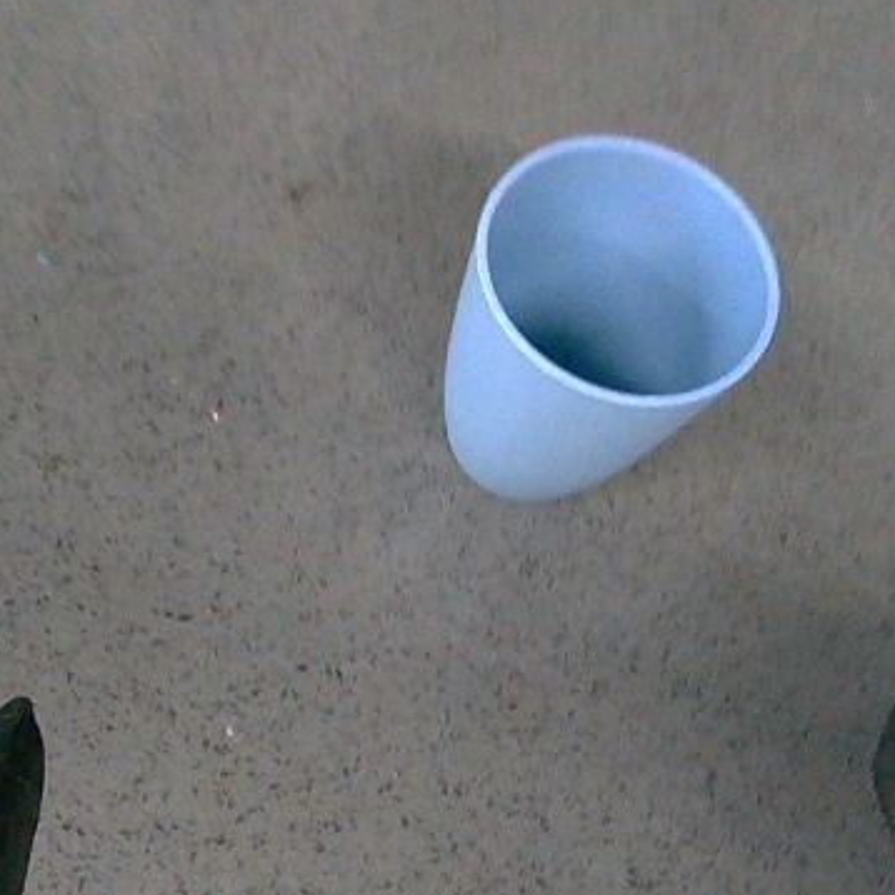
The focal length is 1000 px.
(1) What is the forward (approach-axis) distance from the jaw tips to the cup near (621,286)? Answer in mm.
Solution: 222
(2) how far sideways is the cup near (621,286) from the tool tip
Answer in mm. Count right as positive.
Solution: 72
